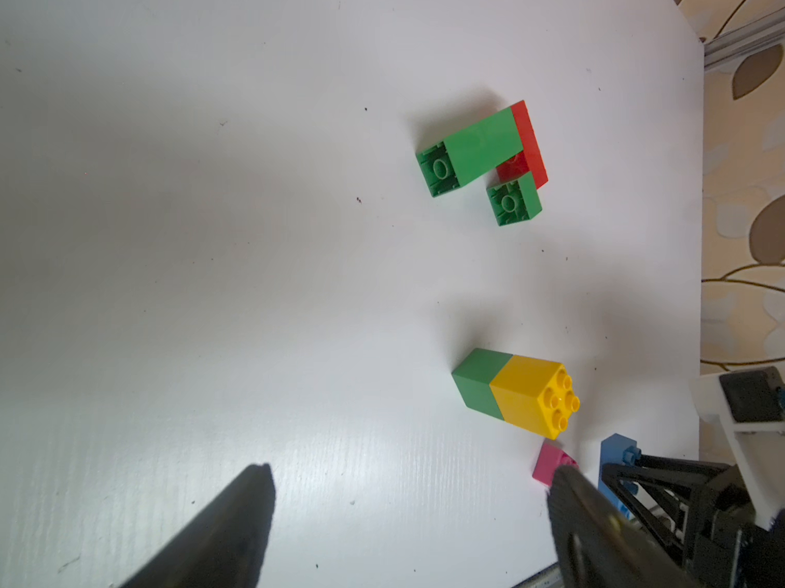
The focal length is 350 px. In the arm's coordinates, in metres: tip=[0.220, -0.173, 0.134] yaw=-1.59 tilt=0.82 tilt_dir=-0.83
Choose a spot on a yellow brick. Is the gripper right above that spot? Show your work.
Yellow brick: pixel (532, 383)
Going straight down, the gripper lands at: (279, 397)
Error right in the picture ≈ 0.131 m
Error up in the picture ≈ 0.002 m
Picture right, in the arm's axes = (cos(yaw), sin(yaw)) = (cos(-1.59), sin(-1.59)) = (-0.019, -1.000)
Picture up, in the arm's axes = (-sin(yaw), cos(yaw)) = (1.000, -0.019)
Move = error right * picture right + error up * picture up = 0.131 * (-0.019, -1.000) + 0.002 * (1.000, -0.019) = (0.000, -0.131) m
Target = tip + move = (0.220, -0.173) + (0.000, -0.131) = (0.220, -0.304) m
Length of the move = sqrt(0.000^2 + (-0.131)^2) = 0.131 m
Lined up (within 0.02 m)? 0.131 >= 0.02, so no
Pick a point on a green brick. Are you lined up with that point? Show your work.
Green brick: pixel (473, 374)
Going straight down, the gripper lands at: (279, 397)
Error right in the picture ≈ 0.127 m
Error up in the picture ≈ 0.001 m
Picture right, in the arm's axes = (cos(yaw), sin(yaw)) = (cos(-1.59), sin(-1.59)) = (-0.019, -1.000)
Picture up, in the arm's axes = (-sin(yaw), cos(yaw)) = (1.000, -0.019)
Move = error right * picture right + error up * picture up = 0.127 * (-0.019, -1.000) + 0.001 * (1.000, -0.019) = (-0.001, -0.127) m
Target = tip + move = (0.220, -0.173) + (-0.001, -0.127) = (0.219, -0.300) m
Length of the move = sqrt((-0.001)^2 + (-0.127)^2) = 0.127 m
Lined up (within 0.02 m)? 0.127 >= 0.02, so no
